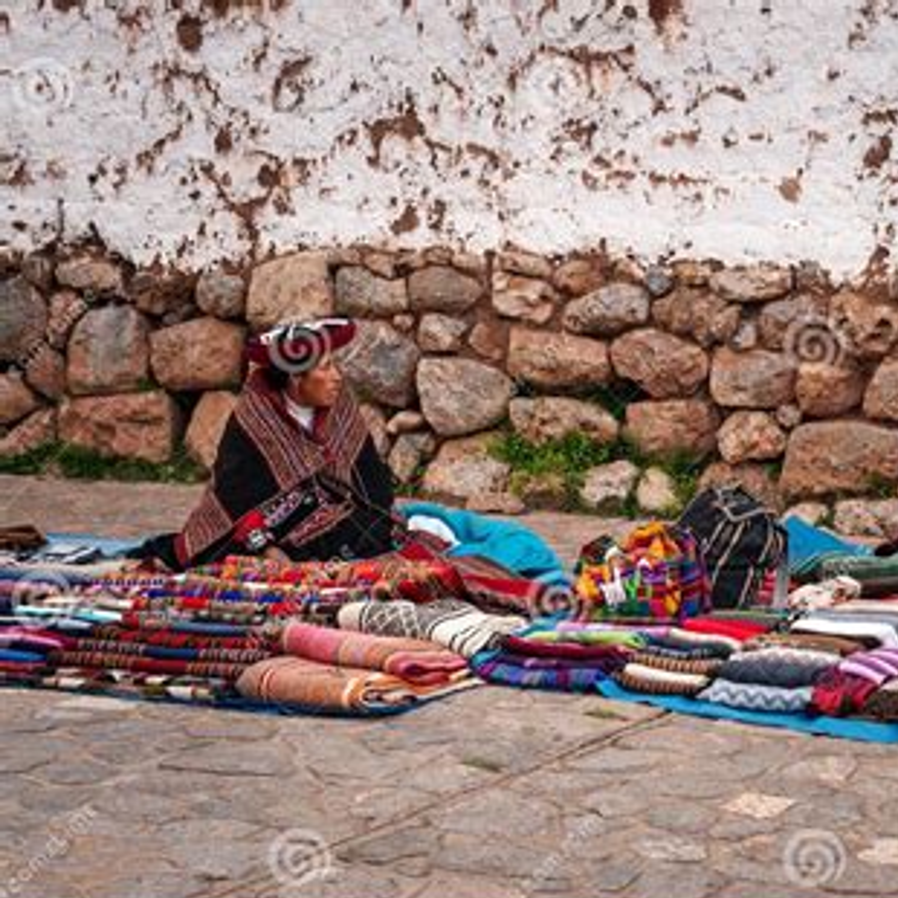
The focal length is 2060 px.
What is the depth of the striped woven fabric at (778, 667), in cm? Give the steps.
Edges: (723, 662), (828, 671)
Physical size: about 31.1 cm
Size in the image = sqrt((828 - 723)^2 + (671 - 662)^2) = 105 px
Depth = focal length * physical size / size in the image = 2060 * 31.1 / 105 = 610.2 cm
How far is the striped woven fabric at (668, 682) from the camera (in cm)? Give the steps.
Edges: (617, 674), (704, 688)
Physical size: about 26.3 cm
Size in the image = sqrt((704 - 617)^2 + (688 - 674)^2) = 88 px
Depth = focal length * physical size / size in the image = 2060 * 26.3 / 88 = 615.7 cm
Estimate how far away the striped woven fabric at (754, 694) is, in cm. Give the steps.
Edges: (699, 693), (809, 702)
Physical size: about 31.7 cm
Size in the image = sqrt((809 - 699)^2 + (702 - 693)^2) = 110 px
Depth = focal length * physical size / size in the image = 2060 * 31.7 / 110 = 593.7 cm
